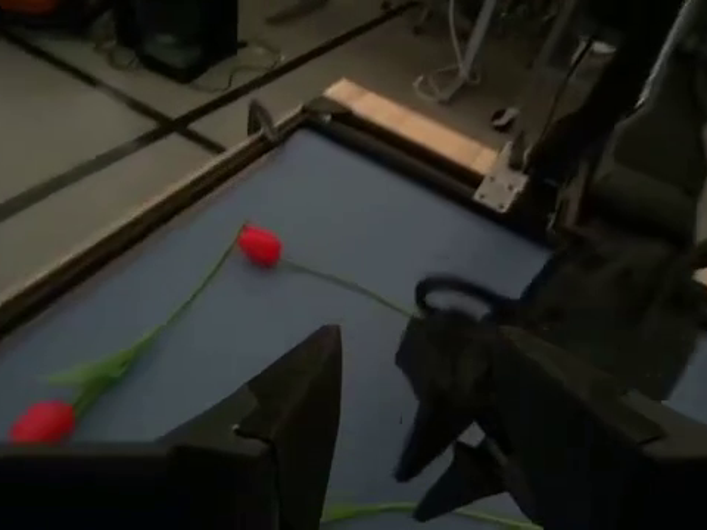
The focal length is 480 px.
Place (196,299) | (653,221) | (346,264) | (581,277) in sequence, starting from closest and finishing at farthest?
(581,277), (653,221), (196,299), (346,264)

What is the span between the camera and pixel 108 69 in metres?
2.352

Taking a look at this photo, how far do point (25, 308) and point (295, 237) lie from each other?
0.274 m

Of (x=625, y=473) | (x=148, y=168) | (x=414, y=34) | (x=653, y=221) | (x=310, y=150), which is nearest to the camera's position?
(x=625, y=473)

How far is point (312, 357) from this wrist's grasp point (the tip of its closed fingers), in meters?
0.032

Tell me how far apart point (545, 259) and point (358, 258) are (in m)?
0.266

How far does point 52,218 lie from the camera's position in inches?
65.97

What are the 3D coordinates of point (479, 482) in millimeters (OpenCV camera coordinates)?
(79, 135, 291)

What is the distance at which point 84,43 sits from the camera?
246.8cm

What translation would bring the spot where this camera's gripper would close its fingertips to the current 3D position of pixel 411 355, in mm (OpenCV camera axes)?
(19, 36, 184)

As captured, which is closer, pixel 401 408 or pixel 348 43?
pixel 401 408

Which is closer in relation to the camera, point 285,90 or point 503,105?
point 285,90

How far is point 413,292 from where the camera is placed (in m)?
0.558

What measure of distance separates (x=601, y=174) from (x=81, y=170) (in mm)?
1998

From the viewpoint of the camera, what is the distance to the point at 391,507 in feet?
1.284

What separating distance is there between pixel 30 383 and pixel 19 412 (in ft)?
0.085

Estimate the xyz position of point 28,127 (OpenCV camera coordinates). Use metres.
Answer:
(-1.293, -0.550, 1.971)

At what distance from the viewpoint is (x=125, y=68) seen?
7.852ft

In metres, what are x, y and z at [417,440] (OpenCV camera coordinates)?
(0.048, 0.130, 0.349)

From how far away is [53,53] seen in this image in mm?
2356

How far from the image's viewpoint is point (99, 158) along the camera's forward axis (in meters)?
1.926

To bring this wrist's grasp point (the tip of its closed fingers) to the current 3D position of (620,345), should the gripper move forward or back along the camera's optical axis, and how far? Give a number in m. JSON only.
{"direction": "forward", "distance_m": 0.106}

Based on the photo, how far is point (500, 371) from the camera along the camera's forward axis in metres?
0.102

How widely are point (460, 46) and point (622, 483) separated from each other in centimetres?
347.0

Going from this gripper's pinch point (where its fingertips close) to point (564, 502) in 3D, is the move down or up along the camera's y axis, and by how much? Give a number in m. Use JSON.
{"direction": "down", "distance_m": 0.019}

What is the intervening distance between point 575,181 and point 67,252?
47.5 cm

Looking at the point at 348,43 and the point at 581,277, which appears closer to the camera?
the point at 581,277
